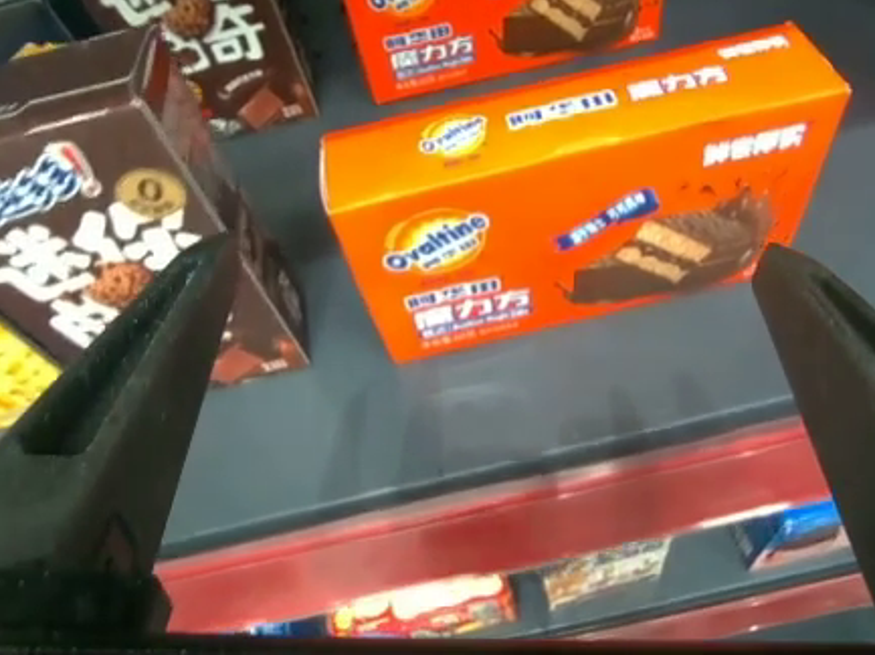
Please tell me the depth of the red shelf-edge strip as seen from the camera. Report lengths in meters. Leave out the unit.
0.267
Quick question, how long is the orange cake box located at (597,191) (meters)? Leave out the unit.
0.175
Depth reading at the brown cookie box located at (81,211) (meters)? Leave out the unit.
0.204
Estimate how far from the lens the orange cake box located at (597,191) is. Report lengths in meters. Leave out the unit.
0.232
